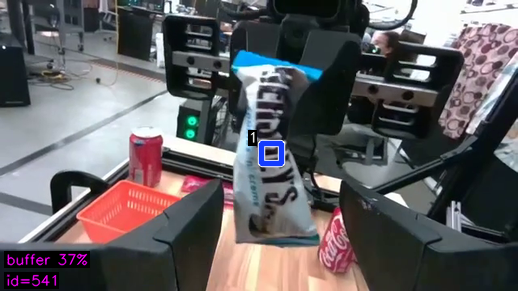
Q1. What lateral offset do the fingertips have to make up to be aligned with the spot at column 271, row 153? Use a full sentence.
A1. Compared with the fingertips, the spot at column 271, row 153 sits off to the side by 0.6 centimetres left.

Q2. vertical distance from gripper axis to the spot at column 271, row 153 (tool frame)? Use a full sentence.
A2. In the gripper's frame, the spot at column 271, row 153 sits relative to its pointing line, up or down, at 2.0 centimetres up.

